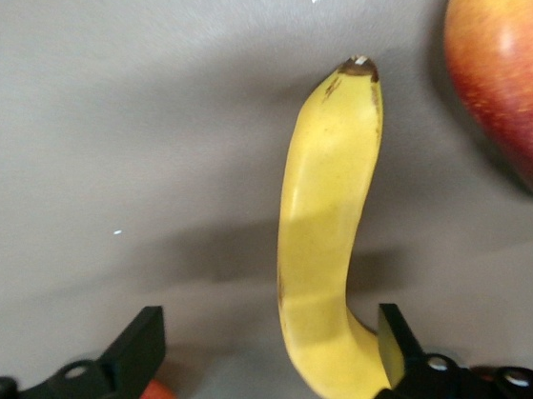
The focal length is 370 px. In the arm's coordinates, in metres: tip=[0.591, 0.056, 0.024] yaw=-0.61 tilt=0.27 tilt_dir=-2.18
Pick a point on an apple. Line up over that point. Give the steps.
Apple: at (521, 23)
Going straight down, the gripper lands at: (274, 307)
Gap right in the picture ~ 0.081 m
Gap up in the picture ~ 0.119 m
Picture right, in the arm's axes = (cos(yaw), sin(yaw)) = (cos(-0.61), sin(-0.61)) = (0.820, -0.573)
Picture up, in the arm's axes = (-sin(yaw), cos(yaw)) = (0.573, 0.820)
Move = gap right * picture right + gap up * picture up = 0.081 * (0.820, -0.573) + 0.119 * (0.573, 0.820) = (0.135, 0.051) m
Goal = tip + move = (0.591, 0.056) + (0.135, 0.051) = (0.726, 0.107) m
Distance to move = sqrt(0.135**2 + 0.051**2) = 0.144 m
Lined up to begin with (within 0.02 m)? 0.144 >= 0.02, so no
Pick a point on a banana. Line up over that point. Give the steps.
Banana: at (333, 350)
Going straight down, the gripper lands at: (274, 307)
Gap right in the picture ~ 0.027 m
Gap up in the picture ~ -0.024 m
Picture right, in the arm's axes = (cos(yaw), sin(yaw)) = (cos(-0.61), sin(-0.61)) = (0.820, -0.573)
Picture up, in the arm's axes = (-sin(yaw), cos(yaw)) = (0.573, 0.820)
Move = gap right * picture right + gap up * picture up = 0.027 * (0.820, -0.573) + (-0.024) * (0.573, 0.820) = (0.008, -0.035) m
Goal = tip + move = (0.591, 0.056) + (0.008, -0.035) = (0.599, 0.021) m
Distance to move = sqrt(0.008**2 + (-0.035)**2) = 0.036 m
Lined up to begin with (within 0.02 m)? 0.036 >= 0.02, so no
